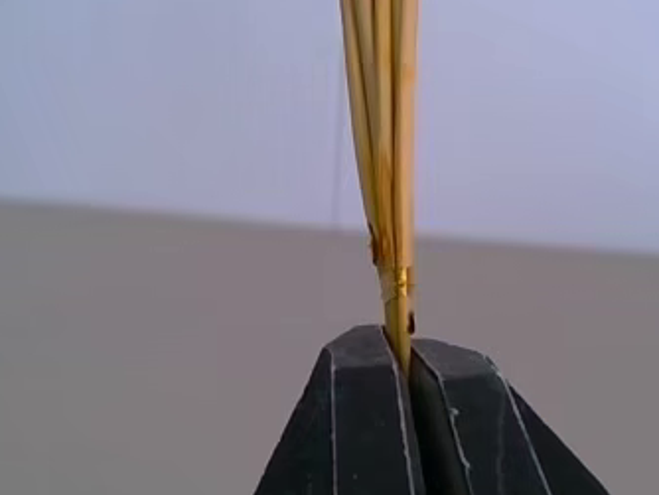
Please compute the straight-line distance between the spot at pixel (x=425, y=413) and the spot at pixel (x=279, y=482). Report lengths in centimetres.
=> 1.7
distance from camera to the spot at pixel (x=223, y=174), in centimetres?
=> 58.8
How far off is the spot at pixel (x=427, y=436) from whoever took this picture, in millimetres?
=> 73
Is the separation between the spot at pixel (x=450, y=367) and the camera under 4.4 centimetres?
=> No.
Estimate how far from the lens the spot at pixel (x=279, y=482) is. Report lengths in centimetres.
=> 6.7
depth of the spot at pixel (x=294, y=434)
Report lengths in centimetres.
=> 7.2
